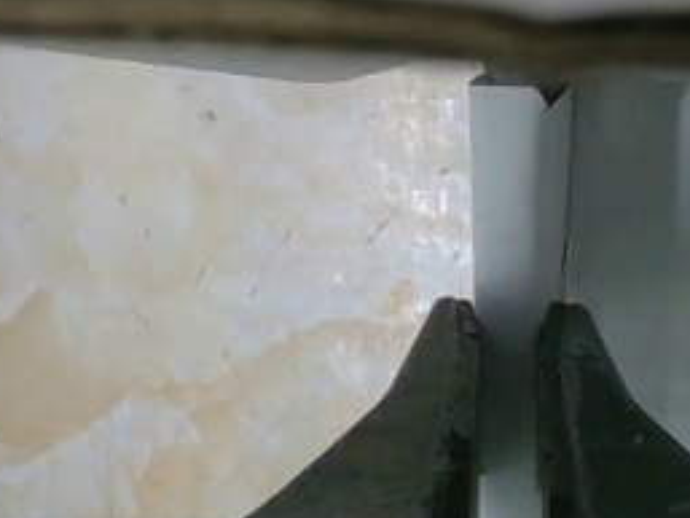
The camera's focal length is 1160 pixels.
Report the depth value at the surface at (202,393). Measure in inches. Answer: Its depth is about 7.9 in.
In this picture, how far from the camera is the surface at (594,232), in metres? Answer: It's 0.156 m away.
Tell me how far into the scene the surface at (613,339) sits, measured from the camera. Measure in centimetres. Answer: Depth: 15.9 cm.
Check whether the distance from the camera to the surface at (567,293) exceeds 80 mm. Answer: yes
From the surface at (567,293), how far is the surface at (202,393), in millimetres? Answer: They're about 70 mm apart.
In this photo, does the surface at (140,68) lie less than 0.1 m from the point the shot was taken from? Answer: no
